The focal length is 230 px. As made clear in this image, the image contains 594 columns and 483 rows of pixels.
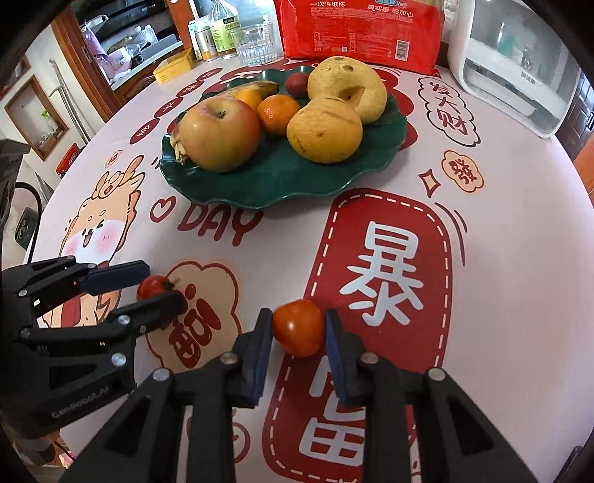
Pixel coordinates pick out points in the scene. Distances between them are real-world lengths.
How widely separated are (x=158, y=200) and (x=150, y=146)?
125mm

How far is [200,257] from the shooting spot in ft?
0.503

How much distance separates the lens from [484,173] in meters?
0.161

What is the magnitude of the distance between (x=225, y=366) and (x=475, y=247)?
7.04 inches

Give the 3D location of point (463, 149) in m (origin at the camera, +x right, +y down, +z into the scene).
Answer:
(0.179, -0.114, 0.176)

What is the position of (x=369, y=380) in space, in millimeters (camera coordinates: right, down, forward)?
(26, 45, 70)

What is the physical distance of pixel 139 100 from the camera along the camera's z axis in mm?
362

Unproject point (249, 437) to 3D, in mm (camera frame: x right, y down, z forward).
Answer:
(-29, 109, 102)

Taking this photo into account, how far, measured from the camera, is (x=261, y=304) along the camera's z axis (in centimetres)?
13.6

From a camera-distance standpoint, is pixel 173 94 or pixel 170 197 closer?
pixel 170 197

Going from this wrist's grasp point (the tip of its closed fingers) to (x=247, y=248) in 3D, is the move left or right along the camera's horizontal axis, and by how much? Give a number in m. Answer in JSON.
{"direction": "left", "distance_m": 0.036}

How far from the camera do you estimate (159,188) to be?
19.2 centimetres

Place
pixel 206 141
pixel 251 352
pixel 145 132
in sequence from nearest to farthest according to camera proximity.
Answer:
pixel 251 352 → pixel 206 141 → pixel 145 132

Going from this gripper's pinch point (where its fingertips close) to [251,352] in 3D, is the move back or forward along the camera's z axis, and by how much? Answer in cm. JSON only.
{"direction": "back", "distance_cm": 4.8}

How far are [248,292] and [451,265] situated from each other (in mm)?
138

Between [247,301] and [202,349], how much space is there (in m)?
0.044

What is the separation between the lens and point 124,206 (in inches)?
7.51

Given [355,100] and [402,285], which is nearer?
[402,285]

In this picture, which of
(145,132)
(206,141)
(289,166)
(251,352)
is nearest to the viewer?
(251,352)

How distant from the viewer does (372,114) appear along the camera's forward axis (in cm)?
15.8

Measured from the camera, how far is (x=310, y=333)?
104mm

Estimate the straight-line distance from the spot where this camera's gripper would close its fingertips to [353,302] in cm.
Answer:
3.3

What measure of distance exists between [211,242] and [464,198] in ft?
0.689

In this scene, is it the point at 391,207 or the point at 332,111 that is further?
the point at 391,207

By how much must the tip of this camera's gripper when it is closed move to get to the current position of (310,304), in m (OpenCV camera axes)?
(0.005, -0.012, -0.015)

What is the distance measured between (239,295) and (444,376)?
12.1cm

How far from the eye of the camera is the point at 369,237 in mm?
146
